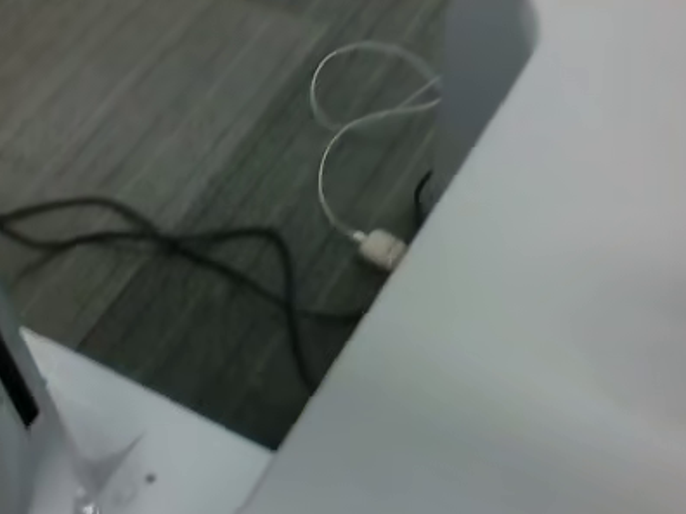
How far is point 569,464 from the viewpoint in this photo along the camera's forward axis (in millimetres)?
298

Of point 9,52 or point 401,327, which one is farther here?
point 9,52

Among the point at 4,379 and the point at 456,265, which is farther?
the point at 4,379

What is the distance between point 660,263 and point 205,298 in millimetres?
941

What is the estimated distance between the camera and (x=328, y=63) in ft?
4.916

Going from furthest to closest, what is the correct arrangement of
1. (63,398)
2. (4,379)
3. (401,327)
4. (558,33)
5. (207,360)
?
(207,360), (63,398), (4,379), (558,33), (401,327)

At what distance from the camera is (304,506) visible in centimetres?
28.9

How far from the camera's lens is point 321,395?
31.2 cm

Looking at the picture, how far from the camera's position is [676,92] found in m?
0.388

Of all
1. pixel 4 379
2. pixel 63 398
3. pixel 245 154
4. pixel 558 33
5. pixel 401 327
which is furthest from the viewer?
pixel 245 154

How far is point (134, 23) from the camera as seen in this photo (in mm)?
1555

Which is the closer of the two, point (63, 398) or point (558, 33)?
point (558, 33)

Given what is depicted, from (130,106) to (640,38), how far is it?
1.125 metres

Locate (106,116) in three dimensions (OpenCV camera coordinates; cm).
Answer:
(-32.3, -19.1, 143.4)

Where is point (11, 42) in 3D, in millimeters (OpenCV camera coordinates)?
(-482, -311, 1531)

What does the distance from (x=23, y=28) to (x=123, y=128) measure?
0.271m

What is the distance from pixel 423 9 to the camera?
5.168 feet

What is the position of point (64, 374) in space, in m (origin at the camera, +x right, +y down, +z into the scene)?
(-0.237, 0.100, 0.882)

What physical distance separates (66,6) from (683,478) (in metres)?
1.448

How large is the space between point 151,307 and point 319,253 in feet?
0.706

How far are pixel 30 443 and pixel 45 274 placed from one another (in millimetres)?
614

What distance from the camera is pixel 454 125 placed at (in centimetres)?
114.8

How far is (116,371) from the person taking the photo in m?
1.185
